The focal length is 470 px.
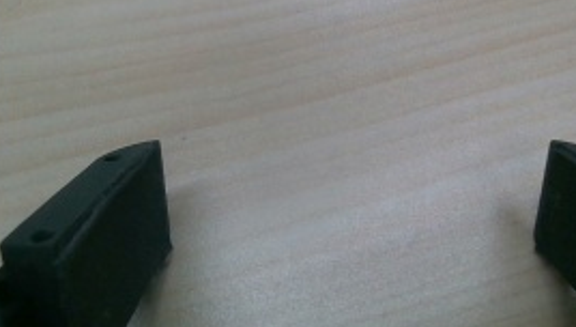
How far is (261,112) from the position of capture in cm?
11.7

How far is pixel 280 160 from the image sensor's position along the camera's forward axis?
4.39 inches

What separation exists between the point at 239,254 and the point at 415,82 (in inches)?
2.44

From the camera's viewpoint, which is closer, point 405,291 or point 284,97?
point 405,291

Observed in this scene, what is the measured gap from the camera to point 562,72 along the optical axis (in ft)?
0.391

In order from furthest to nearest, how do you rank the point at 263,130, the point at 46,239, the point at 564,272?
the point at 263,130 > the point at 564,272 > the point at 46,239

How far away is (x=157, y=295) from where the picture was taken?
0.325 feet

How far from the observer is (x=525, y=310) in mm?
94

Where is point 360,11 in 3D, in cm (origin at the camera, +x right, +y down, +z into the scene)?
(2.1, -4.3, 13.0)

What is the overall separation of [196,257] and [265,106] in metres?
0.040

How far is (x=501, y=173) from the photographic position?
108mm

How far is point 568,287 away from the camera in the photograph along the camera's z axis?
96 mm

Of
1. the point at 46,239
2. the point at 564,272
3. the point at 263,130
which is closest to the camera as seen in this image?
the point at 46,239

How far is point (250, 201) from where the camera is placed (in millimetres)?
107

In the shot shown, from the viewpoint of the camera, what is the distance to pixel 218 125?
0.116 metres

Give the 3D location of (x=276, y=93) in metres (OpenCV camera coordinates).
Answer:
(-0.003, -0.018, 0.120)

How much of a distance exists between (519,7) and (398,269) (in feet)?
0.281

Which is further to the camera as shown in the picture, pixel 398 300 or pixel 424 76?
pixel 424 76

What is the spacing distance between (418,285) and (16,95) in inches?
4.31

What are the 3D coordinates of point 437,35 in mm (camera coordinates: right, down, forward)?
(41, -35, 126)

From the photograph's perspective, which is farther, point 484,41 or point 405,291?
point 484,41

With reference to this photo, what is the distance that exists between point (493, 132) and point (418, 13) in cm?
4.1

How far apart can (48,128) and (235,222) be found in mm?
54
